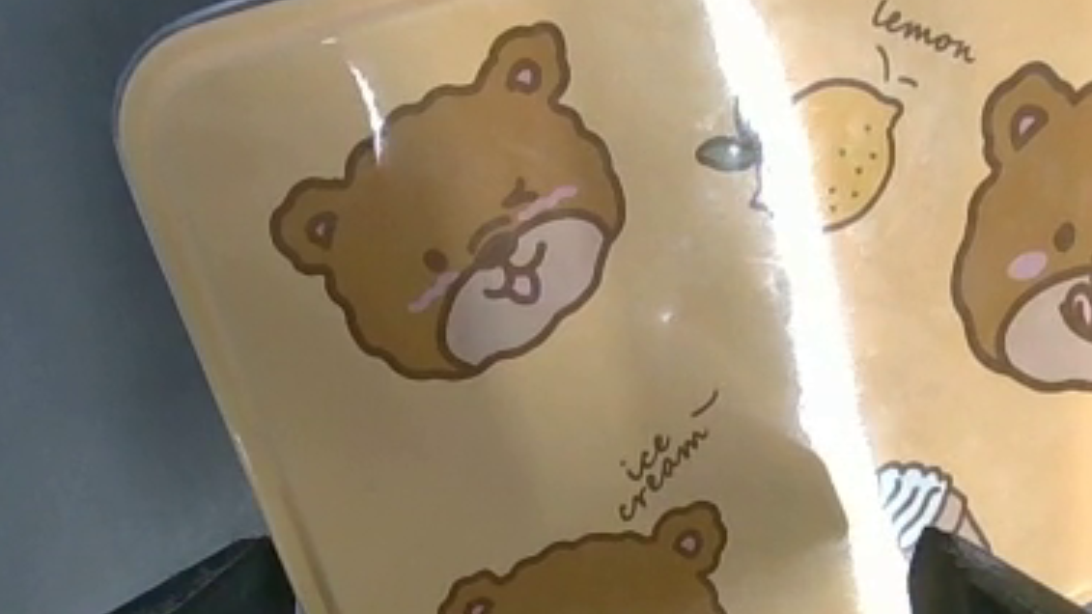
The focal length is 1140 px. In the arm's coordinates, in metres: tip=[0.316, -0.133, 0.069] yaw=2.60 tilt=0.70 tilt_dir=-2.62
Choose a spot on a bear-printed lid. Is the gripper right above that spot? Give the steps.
Bear-printed lid: pixel (664, 244)
Going straight down, the gripper lands at: (598, 564)
Gap right in the picture ≈ 0.007 m
Gap up in the picture ≈ 0.042 m
Picture right, in the arm's axes = (cos(yaw), sin(yaw)) = (cos(2.60), sin(2.60)) = (-0.857, 0.516)
Picture up, in the arm's axes = (-sin(yaw), cos(yaw)) = (-0.516, -0.857)
Move = gap right * picture right + gap up * picture up = 0.007 * (-0.857, 0.516) + 0.042 * (-0.516, -0.857) = (-0.028, -0.032) m
Goal = tip + move = (0.316, -0.133) + (-0.028, -0.032) = (0.288, -0.165) m
Length of the move = sqrt((-0.028)^2 + (-0.032)^2) = 0.043 m
Lined up (within 0.02 m)? 0.043 >= 0.02, so no
